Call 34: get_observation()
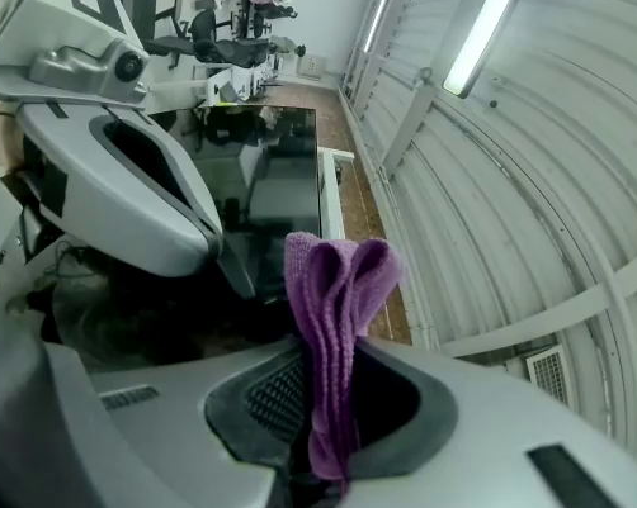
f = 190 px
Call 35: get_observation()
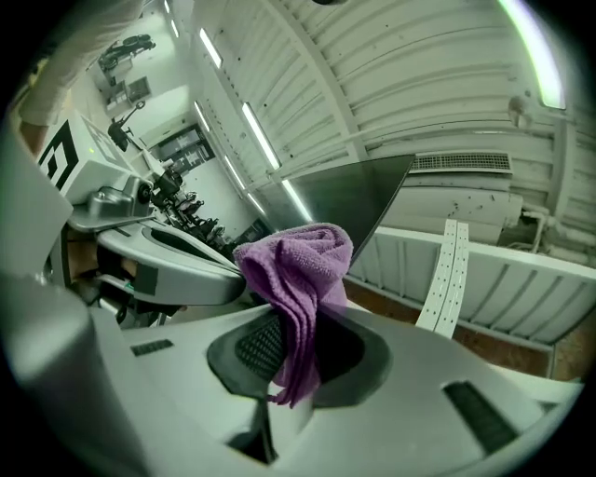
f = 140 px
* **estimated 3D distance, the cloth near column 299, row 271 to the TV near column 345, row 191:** 21 centimetres
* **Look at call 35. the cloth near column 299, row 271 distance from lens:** 9 centimetres
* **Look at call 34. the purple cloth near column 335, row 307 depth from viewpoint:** 9 centimetres
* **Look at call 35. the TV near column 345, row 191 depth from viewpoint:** 25 centimetres
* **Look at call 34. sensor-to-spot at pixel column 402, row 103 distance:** 184 centimetres
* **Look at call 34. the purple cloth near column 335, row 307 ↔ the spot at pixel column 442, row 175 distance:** 177 centimetres
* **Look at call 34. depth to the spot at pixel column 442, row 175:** 135 centimetres
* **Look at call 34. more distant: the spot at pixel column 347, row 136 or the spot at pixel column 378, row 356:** the spot at pixel column 347, row 136
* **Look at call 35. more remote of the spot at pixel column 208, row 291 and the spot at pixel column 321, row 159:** the spot at pixel column 321, row 159
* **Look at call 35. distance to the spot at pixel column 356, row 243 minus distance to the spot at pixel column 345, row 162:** -154 centimetres
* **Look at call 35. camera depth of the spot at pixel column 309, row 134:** 180 centimetres
